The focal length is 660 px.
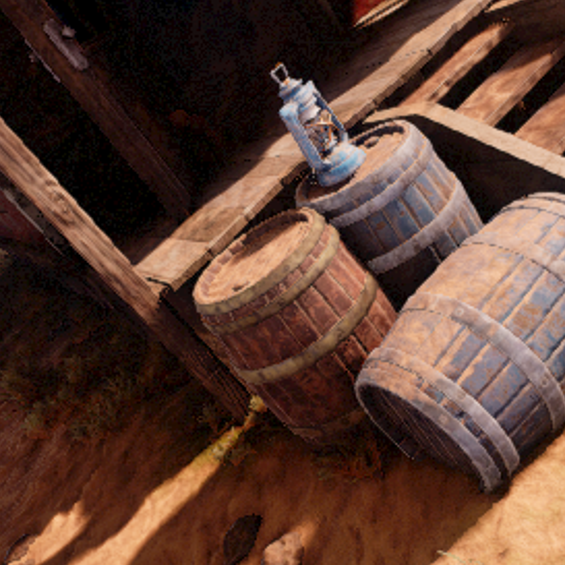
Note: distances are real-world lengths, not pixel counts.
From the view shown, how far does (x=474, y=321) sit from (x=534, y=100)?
2.57 m

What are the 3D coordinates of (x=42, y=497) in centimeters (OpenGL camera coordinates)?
(-148, -136, -434)

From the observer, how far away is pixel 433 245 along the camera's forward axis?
2706 millimetres

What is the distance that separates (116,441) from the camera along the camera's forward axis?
427 cm

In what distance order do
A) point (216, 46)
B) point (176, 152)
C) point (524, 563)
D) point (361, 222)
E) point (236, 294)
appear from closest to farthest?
point (524, 563), point (236, 294), point (361, 222), point (176, 152), point (216, 46)

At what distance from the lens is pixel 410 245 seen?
8.81 ft

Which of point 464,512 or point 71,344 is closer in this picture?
point 464,512

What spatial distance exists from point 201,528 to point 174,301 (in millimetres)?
1069

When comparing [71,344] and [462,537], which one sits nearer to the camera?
[462,537]

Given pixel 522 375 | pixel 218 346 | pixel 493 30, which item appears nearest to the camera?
pixel 522 375

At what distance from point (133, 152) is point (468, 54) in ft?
6.42

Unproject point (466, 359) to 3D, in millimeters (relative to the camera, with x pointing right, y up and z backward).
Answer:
(603, -249, -2079)

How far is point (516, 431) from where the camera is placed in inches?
81.3

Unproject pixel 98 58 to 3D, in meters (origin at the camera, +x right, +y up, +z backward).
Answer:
(-1.02, 1.27, -3.95)

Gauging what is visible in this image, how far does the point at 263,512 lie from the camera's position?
9.48ft

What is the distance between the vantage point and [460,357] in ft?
6.85

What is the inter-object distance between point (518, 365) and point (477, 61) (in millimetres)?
2283

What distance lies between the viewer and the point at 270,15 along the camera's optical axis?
11.9 metres

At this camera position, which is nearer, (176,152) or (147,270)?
(147,270)

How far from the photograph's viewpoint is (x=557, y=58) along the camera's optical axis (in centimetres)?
351

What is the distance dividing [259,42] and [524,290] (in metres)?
8.41

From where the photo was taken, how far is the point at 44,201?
3.03 meters

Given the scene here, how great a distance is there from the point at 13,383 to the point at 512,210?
4.68m
